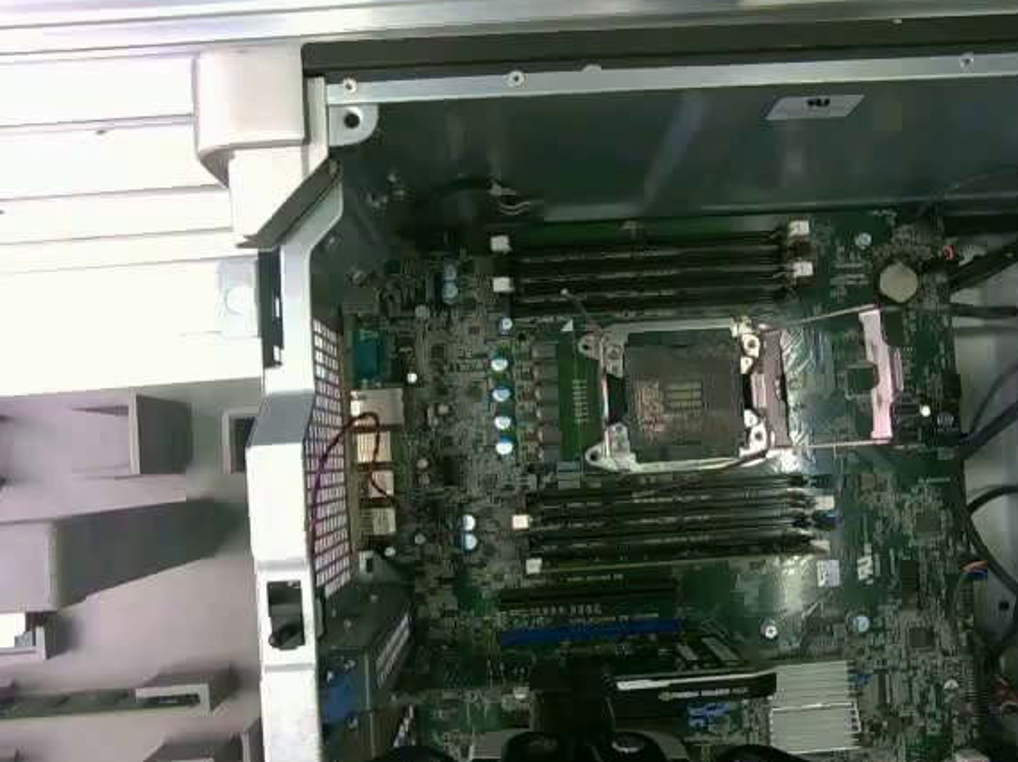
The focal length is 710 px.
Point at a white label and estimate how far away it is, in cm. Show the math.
Pixel: (834, 108)
Opposite edges: (773, 108), (857, 104)
Apparent size = sqrt((857 - 773)^2 + (108 - 104)^2) = 84 px
Physical size: about 3.0 cm
Depth = focal length * physical size / apparent size = 710 * 3.0 / 84 = 25.4 cm
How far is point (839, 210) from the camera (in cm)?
36.6
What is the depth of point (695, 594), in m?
0.357
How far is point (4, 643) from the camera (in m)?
0.348
